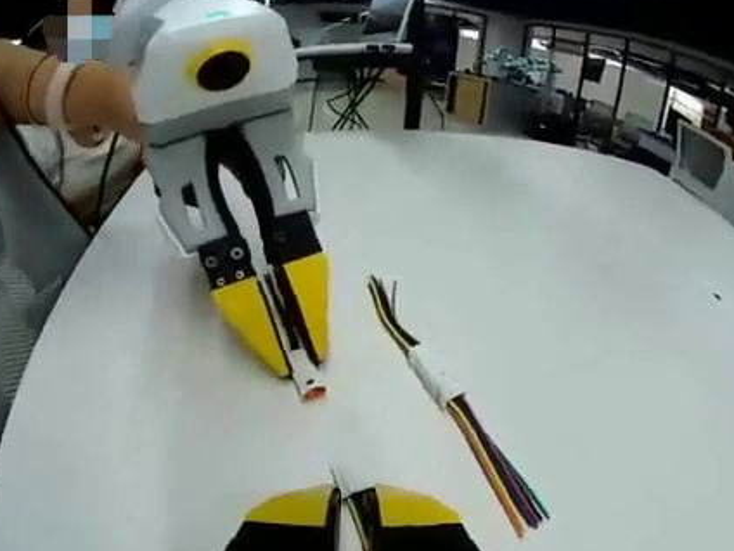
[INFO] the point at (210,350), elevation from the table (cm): 0.0
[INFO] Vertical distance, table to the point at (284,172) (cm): 7.4
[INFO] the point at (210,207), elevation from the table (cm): 6.7
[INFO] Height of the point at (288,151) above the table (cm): 8.4
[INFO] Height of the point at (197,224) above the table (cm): 6.0
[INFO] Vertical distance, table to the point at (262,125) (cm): 9.8
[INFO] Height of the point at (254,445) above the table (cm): 0.0
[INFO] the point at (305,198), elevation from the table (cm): 6.4
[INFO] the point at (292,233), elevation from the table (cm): 5.3
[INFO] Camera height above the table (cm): 13.5
